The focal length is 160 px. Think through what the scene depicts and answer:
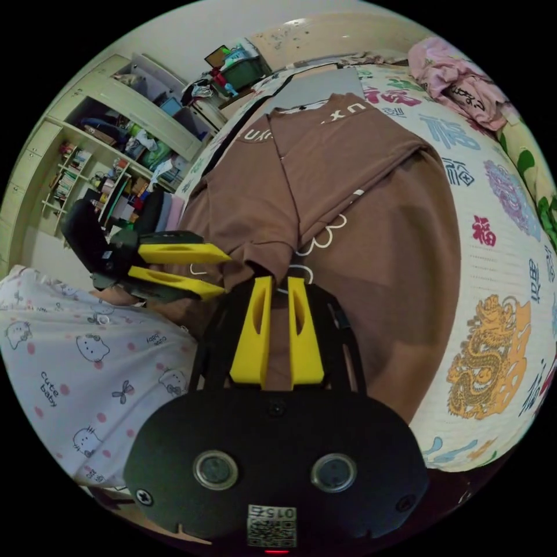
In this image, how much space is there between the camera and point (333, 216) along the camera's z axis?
0.225 metres

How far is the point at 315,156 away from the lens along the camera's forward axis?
0.272m

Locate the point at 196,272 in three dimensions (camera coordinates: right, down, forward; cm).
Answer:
(-19.3, -2.5, 34.7)

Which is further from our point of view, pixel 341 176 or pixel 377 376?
pixel 341 176

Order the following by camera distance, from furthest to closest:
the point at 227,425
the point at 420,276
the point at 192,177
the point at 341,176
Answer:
the point at 192,177 > the point at 341,176 > the point at 420,276 > the point at 227,425

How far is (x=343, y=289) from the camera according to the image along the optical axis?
8.03 inches

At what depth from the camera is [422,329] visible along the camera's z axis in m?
0.151

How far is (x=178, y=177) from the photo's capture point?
80.68 inches

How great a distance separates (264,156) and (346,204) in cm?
28.0

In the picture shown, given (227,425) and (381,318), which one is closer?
(227,425)

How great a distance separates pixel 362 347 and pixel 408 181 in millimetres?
261

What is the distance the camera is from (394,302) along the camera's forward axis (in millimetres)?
176

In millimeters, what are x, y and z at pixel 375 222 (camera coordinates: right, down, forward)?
(134, -87, 202)

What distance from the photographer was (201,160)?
69.4cm

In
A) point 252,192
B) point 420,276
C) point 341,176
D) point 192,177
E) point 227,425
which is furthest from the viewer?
point 192,177

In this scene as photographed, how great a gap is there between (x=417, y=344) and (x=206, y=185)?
65.6cm

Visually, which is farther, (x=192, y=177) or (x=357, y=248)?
(x=192, y=177)

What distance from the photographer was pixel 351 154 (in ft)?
0.758

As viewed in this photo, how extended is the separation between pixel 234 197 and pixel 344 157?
255mm

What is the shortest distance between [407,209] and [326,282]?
0.166m

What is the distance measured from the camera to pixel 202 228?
39.2 cm

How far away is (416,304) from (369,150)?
0.893 ft

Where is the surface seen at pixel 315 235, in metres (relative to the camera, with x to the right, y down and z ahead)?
(0.053, -0.073, 0.238)
